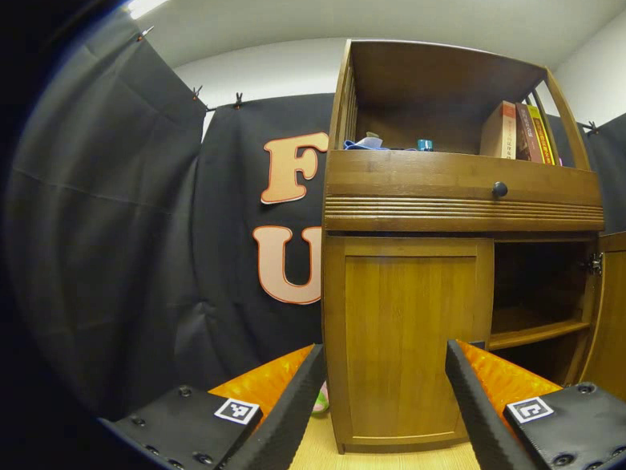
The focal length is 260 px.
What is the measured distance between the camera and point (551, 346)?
1.266ft

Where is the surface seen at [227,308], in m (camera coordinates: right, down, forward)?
(-0.364, 0.328, 0.970)

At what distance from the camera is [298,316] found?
932 mm

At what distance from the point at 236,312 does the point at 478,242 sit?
3.076 feet

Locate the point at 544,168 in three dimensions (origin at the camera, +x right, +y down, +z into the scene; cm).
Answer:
(41.6, -14.6, 31.3)

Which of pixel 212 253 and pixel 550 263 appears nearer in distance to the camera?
pixel 550 263

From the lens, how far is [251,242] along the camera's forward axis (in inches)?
39.01

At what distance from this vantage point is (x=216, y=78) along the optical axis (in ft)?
4.87

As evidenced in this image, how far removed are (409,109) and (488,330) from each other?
853 mm

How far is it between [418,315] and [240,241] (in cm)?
79.4

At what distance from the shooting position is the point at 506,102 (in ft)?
1.60

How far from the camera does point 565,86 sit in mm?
841

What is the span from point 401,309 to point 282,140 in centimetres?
90.9

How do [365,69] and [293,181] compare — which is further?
[293,181]

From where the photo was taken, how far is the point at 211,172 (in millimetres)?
1024

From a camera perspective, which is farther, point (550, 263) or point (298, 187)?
point (298, 187)

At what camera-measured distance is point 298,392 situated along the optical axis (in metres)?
0.10
